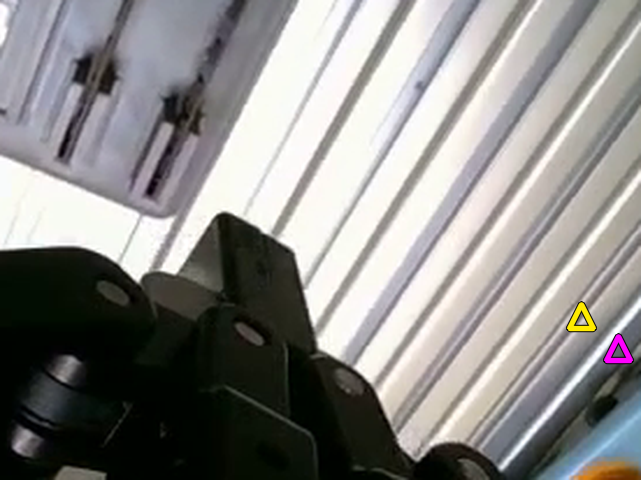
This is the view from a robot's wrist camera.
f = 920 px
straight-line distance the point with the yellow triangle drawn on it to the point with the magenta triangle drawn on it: 2.7 cm
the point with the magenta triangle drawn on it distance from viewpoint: 43.5 cm
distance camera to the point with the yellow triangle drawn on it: 42.5 cm
